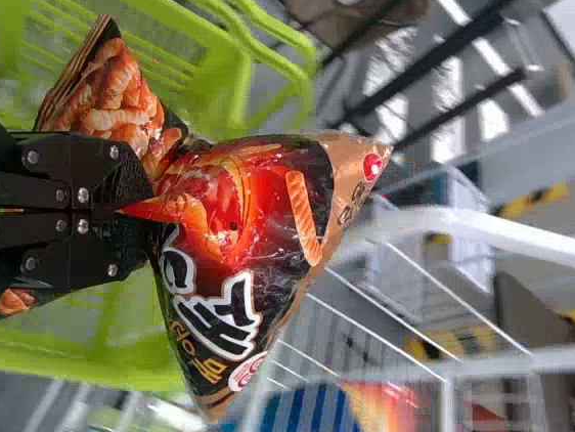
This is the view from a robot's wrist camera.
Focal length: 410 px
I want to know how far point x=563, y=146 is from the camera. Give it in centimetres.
182.8
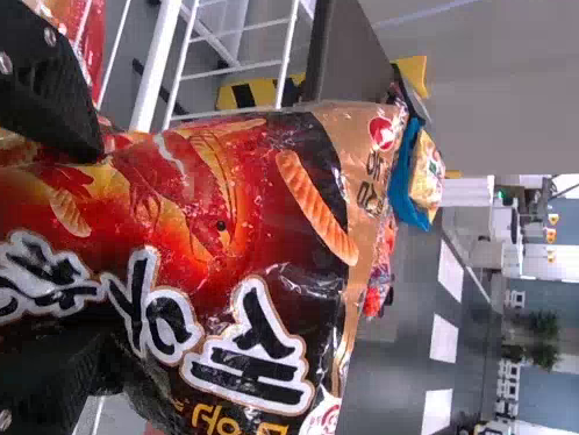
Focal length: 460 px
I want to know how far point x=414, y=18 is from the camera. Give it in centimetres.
141.2
